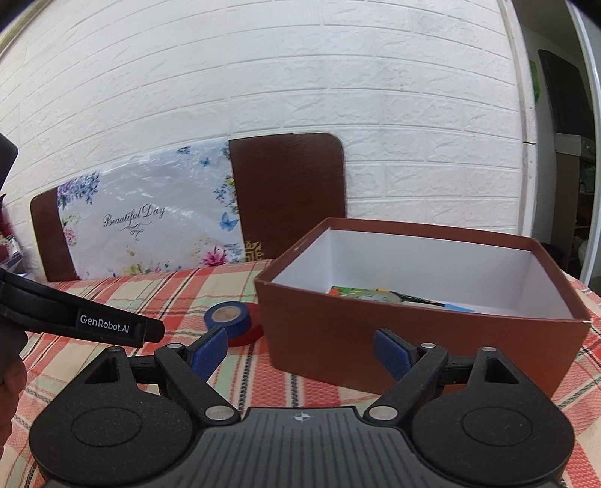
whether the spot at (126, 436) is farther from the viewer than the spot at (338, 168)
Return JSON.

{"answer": false}

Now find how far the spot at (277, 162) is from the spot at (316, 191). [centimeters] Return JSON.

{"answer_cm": 8.6}

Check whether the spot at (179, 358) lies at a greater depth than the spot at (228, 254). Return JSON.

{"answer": false}

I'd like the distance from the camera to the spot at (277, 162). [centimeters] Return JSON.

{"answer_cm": 47.0}

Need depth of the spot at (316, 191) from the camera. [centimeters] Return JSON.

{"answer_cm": 49.2}

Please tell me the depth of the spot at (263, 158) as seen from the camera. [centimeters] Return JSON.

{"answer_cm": 46.6}

